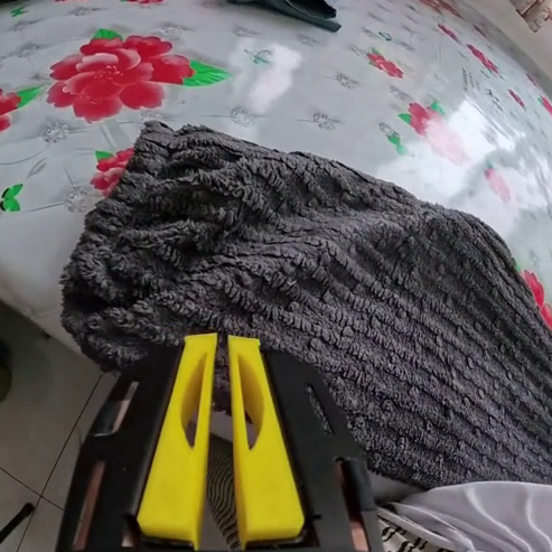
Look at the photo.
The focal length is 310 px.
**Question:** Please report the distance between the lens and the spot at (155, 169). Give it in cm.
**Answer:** 21.6 cm

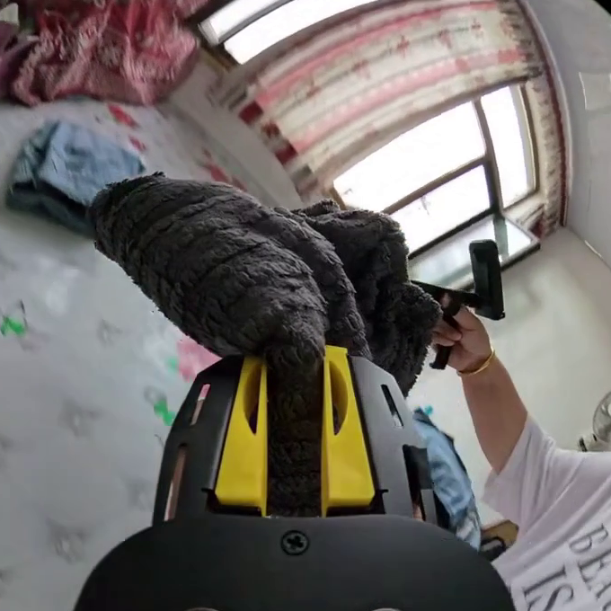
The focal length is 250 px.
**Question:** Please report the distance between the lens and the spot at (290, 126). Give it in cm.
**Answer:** 113.4 cm

